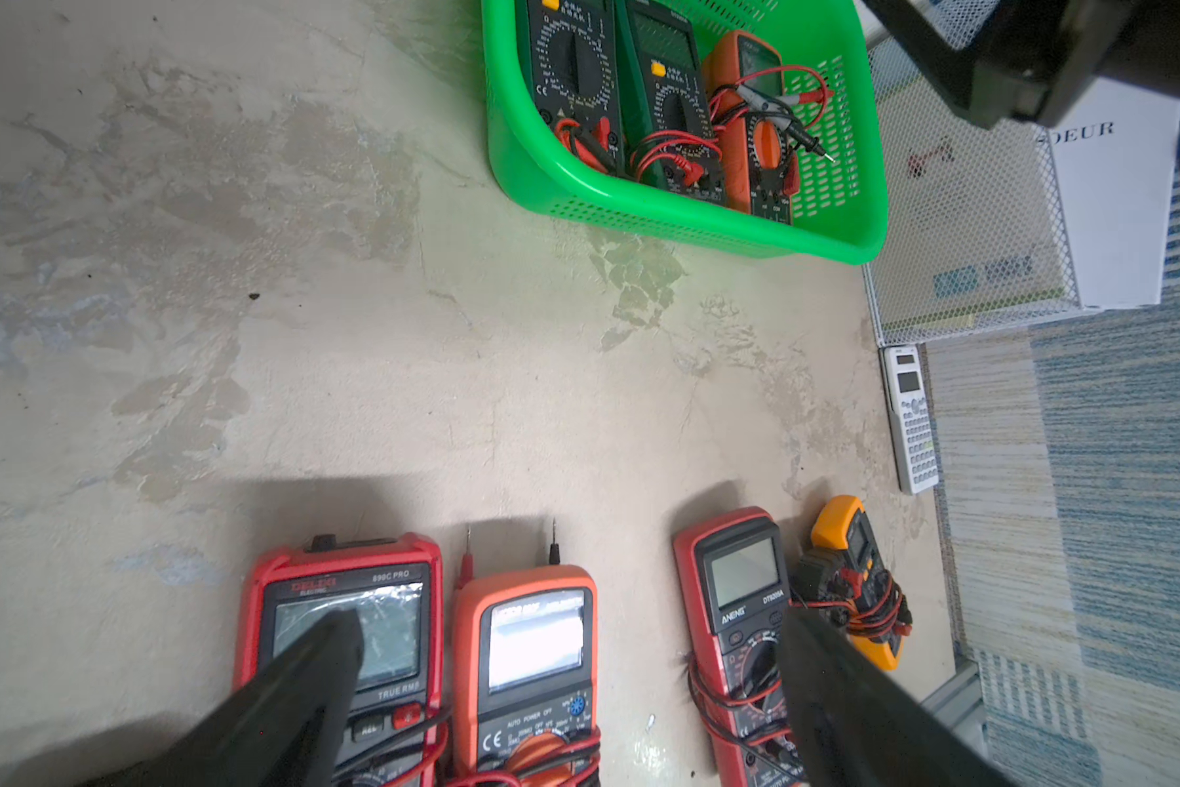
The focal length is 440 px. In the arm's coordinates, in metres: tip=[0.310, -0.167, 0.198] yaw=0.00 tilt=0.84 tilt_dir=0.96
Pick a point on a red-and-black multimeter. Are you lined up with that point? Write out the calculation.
Red-and-black multimeter: at (381, 578)
Spot straight below the gripper: (419, 545)
Error right in the image ≈ -0.016 m
Error up in the image ≈ -0.012 m
Image right, in the arm's axes = (cos(yaw), sin(yaw)) = (cos(0.00), sin(0.00)) = (1.000, 0.000)
Image up, in the arm's axes = (-sin(yaw), cos(yaw)) = (0.000, 1.000)
Move = error right × image right + error up × image up = -0.016 × (1.000, 0.000) + (-0.012) × (0.000, 1.000) = (-0.016, -0.012) m
New position = tip + move = (0.310, -0.167) + (-0.016, -0.012) = (0.294, -0.179) m
Length of the move = √((-0.016)² + (-0.012)²) = 0.02000 m
Lined up (within 0.02 m)? 0.02000 ≥ 0.02, so no
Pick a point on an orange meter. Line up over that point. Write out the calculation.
Orange meter: at (525, 616)
Spot straight below the gripper: (419, 545)
Error right in the image ≈ 0.057 m
Error up in the image ≈ -0.038 m
Image right, in the arm's axes = (cos(yaw), sin(yaw)) = (cos(0.00), sin(0.00)) = (1.000, 0.000)
Image up, in the arm's axes = (-sin(yaw), cos(yaw)) = (0.000, 1.000)
Move = error right × image right + error up × image up = 0.057 × (1.000, 0.000) + (-0.038) × (0.000, 1.000) = (0.057, -0.038) m
New position = tip + move = (0.310, -0.167) + (0.057, -0.038) = (0.367, -0.205) m
Length of the move = √(0.057² + (-0.038)²) = 0.069 m
Lined up to begin with (within 0.02 m)? 0.069 ≥ 0.02, so no
